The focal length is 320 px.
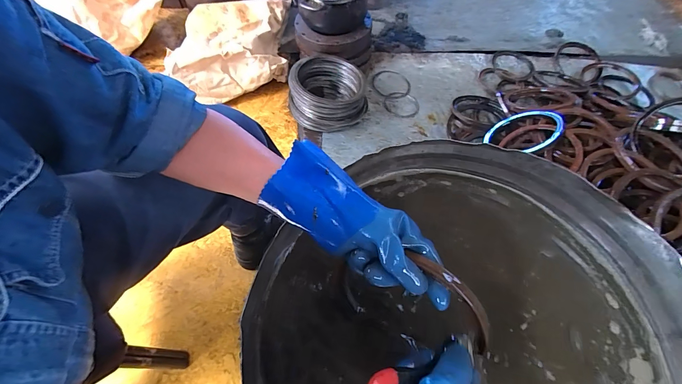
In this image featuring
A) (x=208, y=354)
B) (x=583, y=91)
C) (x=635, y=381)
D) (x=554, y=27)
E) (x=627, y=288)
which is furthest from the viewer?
(x=554, y=27)

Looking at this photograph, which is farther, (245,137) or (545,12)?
(545,12)

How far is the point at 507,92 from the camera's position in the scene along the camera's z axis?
3.794ft

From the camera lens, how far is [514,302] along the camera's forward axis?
0.484 meters

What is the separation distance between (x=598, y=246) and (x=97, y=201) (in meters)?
0.737

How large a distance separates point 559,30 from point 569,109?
84.6 centimetres

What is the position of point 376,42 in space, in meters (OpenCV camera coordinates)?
(0.135, -0.574, 1.221)

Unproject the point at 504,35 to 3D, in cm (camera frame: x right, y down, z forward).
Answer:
(71.1, -68.3, 138.3)

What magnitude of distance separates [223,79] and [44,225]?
839mm

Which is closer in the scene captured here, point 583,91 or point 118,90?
point 118,90

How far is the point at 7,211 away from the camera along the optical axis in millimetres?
219

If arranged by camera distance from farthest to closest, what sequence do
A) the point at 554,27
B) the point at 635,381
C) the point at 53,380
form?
the point at 554,27 → the point at 635,381 → the point at 53,380

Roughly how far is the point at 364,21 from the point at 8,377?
1.089m

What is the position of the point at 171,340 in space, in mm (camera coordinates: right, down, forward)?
(-374, 328, 702)

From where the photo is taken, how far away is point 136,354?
0.550 meters

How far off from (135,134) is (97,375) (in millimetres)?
417

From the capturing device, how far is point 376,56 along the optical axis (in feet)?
3.823

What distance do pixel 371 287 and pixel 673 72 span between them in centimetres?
175.2

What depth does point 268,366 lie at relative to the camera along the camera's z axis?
417 mm

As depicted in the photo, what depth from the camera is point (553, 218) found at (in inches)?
22.03

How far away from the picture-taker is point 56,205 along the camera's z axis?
0.256 metres

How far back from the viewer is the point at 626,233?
475 mm

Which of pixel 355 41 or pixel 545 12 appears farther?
pixel 545 12
